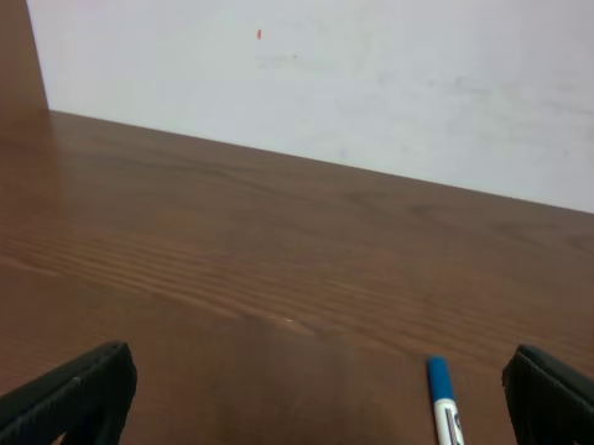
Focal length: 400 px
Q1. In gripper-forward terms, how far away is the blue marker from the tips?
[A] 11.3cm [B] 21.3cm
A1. A

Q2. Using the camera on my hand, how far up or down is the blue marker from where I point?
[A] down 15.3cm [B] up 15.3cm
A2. A

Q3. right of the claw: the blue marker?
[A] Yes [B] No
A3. A

